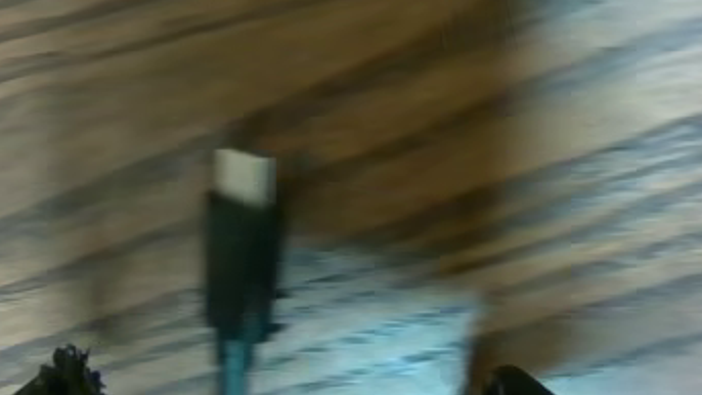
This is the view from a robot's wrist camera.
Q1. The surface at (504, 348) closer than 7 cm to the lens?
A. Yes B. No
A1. B.

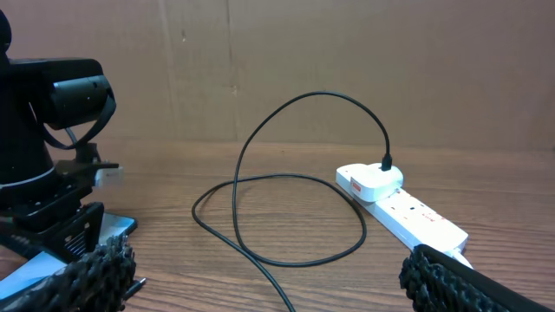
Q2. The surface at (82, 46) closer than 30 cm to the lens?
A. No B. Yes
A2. A.

